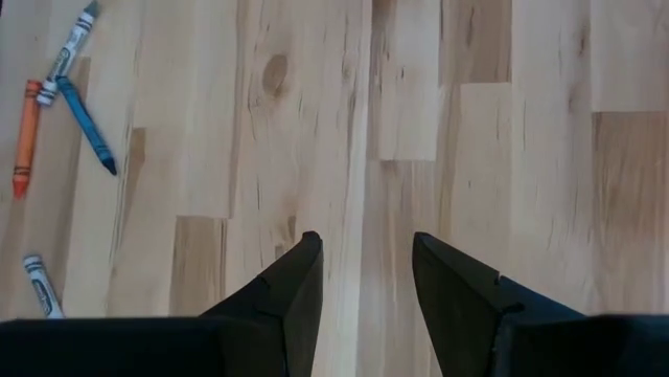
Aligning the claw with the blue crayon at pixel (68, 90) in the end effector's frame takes 22.2 cm to the left and 3.5 cm up.
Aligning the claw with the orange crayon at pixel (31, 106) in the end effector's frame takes 25.4 cm to the left and 2.3 cm up.
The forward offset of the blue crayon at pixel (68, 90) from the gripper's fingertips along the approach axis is 17.2 cm.
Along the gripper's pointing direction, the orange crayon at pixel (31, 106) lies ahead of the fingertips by 17.2 cm.
